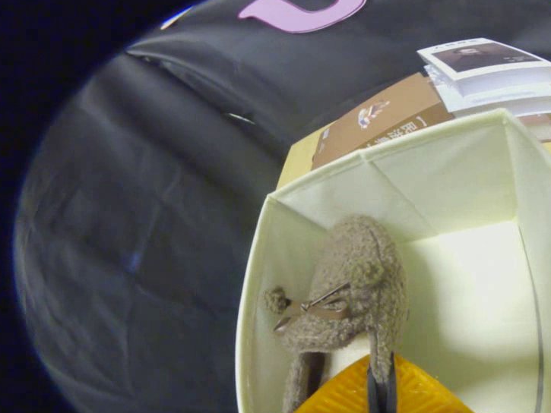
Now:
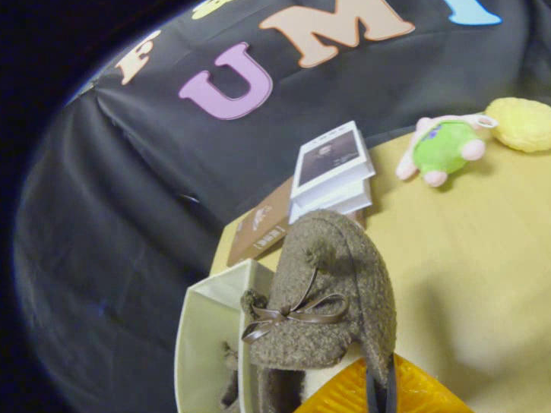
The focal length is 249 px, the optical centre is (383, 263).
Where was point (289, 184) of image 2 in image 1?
[421, 78]
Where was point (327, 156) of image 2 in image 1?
[480, 54]
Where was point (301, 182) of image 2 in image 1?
[456, 69]
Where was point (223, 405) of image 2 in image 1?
out of view
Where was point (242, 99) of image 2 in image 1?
[325, 11]
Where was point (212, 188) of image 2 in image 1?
[274, 102]
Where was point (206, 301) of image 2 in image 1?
[306, 228]
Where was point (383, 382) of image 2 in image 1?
on the gripper
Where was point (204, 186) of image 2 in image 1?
[263, 100]
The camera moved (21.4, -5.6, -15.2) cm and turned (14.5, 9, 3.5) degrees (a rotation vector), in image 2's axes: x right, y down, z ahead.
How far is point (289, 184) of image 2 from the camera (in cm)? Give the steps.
Same point in image 1: (421, 78)
Lens distortion: too large to triangulate
Estimated depth ≈ 54.6 cm
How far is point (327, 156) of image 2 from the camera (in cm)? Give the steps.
Same point in image 1: (480, 54)
Lens distortion: too large to triangulate
Estimated depth ≈ 48.9 cm
